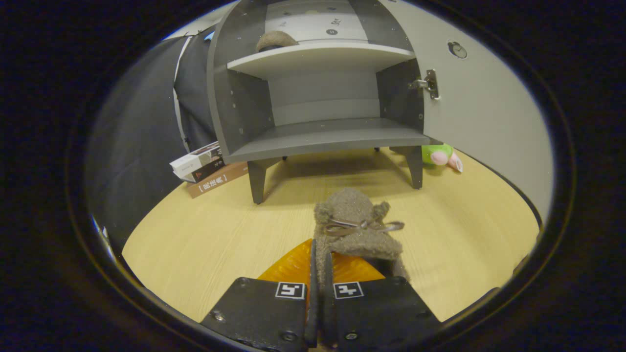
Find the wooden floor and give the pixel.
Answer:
[195,254]

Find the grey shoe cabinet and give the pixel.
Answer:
[323, 98]

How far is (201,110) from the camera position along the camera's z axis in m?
0.597

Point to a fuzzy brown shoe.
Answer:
[359, 225]

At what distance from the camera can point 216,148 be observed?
0.433m
